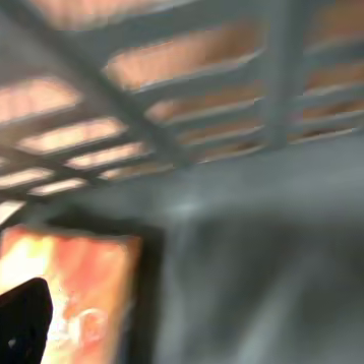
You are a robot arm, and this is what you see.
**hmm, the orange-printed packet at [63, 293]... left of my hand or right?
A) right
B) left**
B)

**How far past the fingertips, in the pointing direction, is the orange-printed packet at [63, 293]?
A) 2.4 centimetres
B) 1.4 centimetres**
A)

